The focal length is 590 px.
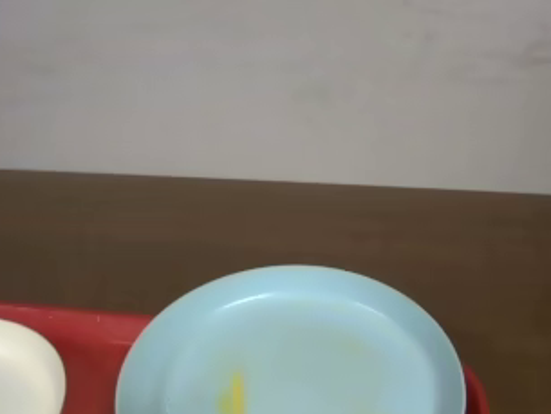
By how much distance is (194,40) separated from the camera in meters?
0.60

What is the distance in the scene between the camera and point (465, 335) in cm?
38.9

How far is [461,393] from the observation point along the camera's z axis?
0.987ft

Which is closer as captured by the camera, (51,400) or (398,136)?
(51,400)

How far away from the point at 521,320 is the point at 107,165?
0.47 m

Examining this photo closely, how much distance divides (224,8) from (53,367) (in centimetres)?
38.1

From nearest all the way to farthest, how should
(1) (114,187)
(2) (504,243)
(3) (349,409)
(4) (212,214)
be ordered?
1. (3) (349,409)
2. (2) (504,243)
3. (4) (212,214)
4. (1) (114,187)

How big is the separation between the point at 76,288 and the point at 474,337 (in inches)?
11.69

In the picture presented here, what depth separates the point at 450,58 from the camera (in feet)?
1.83

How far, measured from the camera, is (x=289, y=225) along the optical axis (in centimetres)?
54.4

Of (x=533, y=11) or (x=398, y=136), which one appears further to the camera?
(x=398, y=136)

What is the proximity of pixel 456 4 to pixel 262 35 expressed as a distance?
18.1 cm

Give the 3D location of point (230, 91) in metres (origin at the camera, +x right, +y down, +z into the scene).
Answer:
(-0.046, -0.117, 0.610)

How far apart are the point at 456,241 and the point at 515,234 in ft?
0.19

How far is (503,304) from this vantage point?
0.42 m

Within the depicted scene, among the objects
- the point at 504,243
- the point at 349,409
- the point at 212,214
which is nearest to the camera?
the point at 349,409

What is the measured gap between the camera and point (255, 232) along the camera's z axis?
534mm

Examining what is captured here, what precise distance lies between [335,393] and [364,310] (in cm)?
6.5

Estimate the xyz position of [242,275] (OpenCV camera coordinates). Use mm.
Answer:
(-21, 46, 387)

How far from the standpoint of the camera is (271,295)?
1.270ft

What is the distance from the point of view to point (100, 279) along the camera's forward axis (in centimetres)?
46.4

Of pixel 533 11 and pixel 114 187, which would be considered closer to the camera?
pixel 533 11

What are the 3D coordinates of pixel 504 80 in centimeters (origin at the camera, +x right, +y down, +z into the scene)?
(21.7, -11.8, 55.8)
